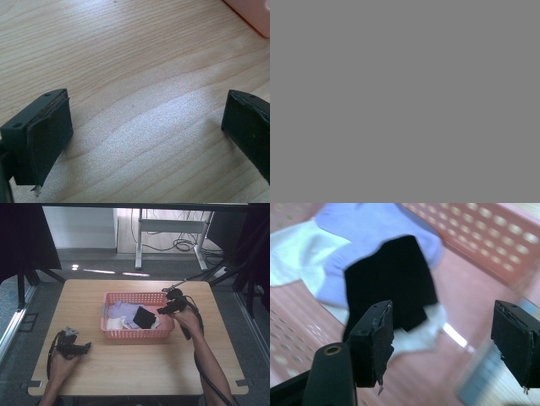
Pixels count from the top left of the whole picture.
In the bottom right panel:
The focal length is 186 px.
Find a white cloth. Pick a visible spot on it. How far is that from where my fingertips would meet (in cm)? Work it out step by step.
Where the fingertips would meet: pixel (441, 313), depth ~ 11.2 cm
White cloth: pixel (284, 256), depth ~ 23.1 cm
Ahead = object depth - fingertip depth = 23.1 - 11.2 = 11.9 cm
Right of the fingertips ~ -18.8 cm
Down from the fingertips ~ -6.5 cm
Total distance = sqrt(ahead**2 + right**2 + down**2) = sqrt(11.9**2 + (-18.8)**2 + (-6.5)**2) = 23.2 cm
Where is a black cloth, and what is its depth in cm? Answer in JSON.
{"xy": [388, 282], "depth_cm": 18.7}
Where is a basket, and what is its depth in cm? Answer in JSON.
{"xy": [503, 239], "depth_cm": 17.6}
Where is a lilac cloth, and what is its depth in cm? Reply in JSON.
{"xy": [370, 226], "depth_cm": 23.8}
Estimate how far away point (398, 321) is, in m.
0.178
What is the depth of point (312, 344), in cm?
20.3
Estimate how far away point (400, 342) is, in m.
0.191
